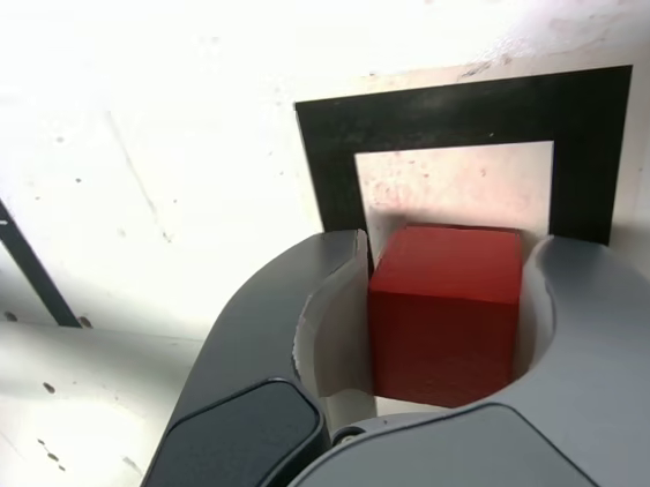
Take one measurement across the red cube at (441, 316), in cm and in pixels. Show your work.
Real span ~ 5.6 cm
Edge pixels: (435, 404), (449, 227)
Span in the image = sqrt((449 - 435)**2 + (404 - 227)**2) = 178 px
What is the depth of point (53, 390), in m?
0.318
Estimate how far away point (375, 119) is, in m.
0.142
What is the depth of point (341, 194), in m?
0.161
